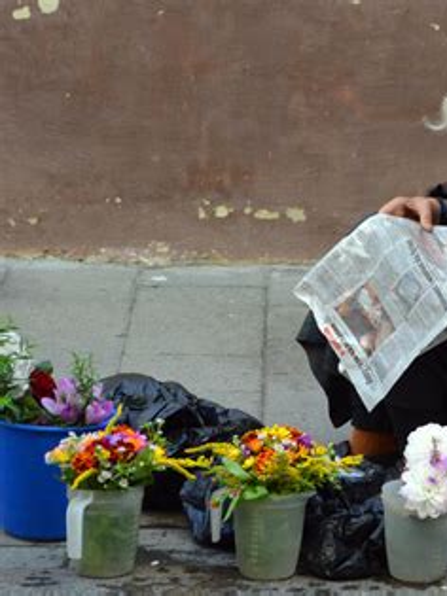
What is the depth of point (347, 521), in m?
8.33
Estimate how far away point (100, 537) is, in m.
8.06
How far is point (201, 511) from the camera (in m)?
8.68
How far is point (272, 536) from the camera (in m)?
8.13
